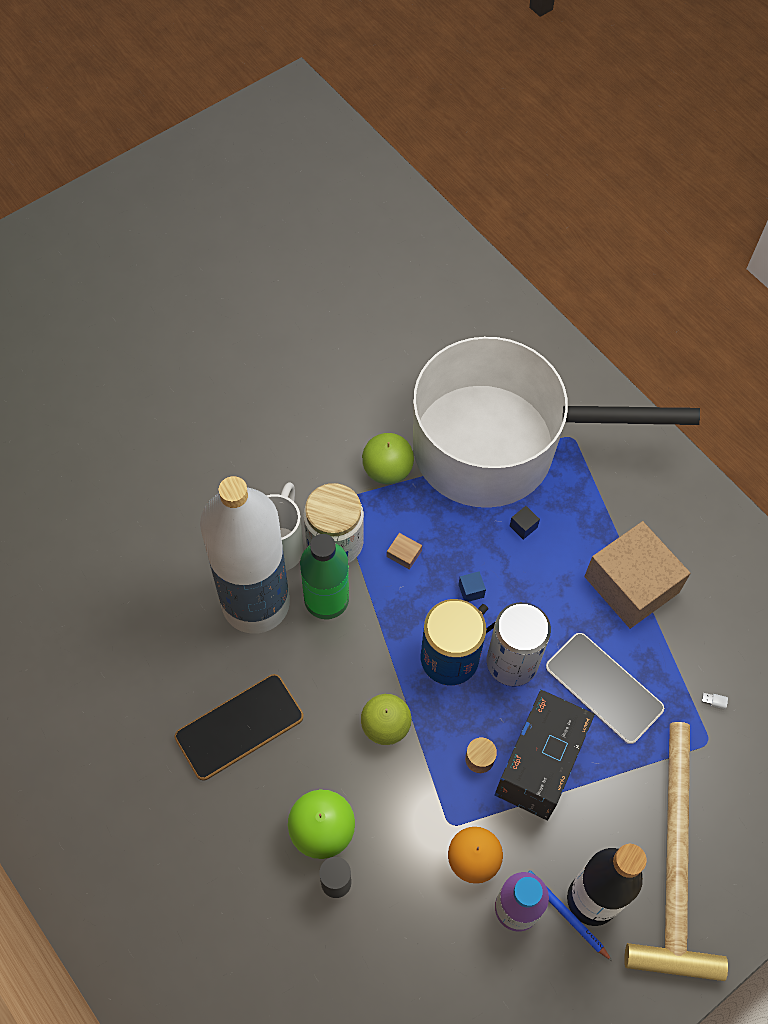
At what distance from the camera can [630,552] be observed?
156.0 cm

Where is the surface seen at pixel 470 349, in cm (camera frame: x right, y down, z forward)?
(11.6, -21.9, 166.2)

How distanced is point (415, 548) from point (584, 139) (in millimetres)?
1558

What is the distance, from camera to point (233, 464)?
66.35 inches

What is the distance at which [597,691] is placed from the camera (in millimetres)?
1536

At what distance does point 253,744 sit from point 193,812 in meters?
0.11

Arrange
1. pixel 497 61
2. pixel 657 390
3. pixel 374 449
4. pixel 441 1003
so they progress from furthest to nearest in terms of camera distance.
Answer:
pixel 497 61, pixel 657 390, pixel 374 449, pixel 441 1003

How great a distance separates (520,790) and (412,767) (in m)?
0.15

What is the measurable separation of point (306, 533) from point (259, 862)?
1.334ft

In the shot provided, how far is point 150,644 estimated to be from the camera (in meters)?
1.57

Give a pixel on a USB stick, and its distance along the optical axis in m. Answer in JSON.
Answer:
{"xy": [715, 700], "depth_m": 1.533}

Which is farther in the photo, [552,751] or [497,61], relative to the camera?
[497,61]

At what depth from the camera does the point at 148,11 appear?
9.774 feet

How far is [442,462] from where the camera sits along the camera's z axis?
1.59m

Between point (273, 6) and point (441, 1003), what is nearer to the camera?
point (441, 1003)

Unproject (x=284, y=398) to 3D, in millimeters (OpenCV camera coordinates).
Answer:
(-140, -159, 1734)

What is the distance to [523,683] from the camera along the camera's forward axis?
60.57 inches

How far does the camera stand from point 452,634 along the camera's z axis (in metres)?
1.46
